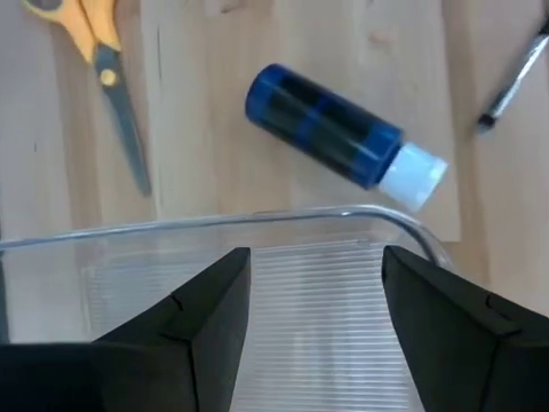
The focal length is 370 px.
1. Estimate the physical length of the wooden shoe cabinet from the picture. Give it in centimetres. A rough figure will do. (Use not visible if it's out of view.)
not visible
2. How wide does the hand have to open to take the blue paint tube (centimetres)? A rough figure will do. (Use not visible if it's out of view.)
3 cm
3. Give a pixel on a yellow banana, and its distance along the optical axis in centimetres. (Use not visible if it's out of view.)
not visible
